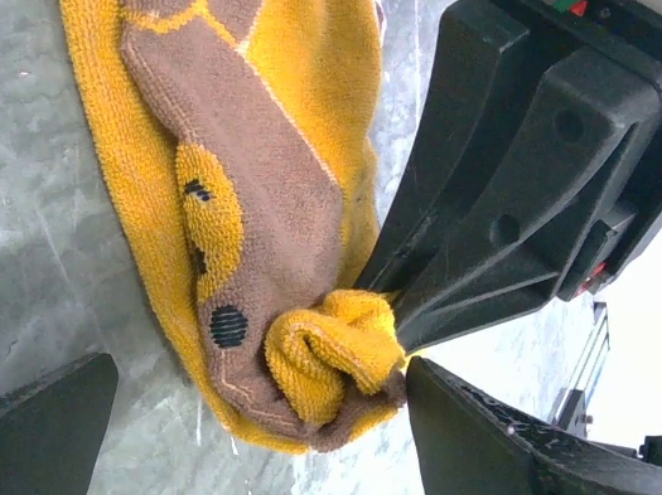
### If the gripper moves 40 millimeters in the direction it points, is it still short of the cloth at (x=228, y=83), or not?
yes

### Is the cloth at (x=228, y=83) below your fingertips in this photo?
no

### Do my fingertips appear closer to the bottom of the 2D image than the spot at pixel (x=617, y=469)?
no

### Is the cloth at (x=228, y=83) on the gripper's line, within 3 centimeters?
no

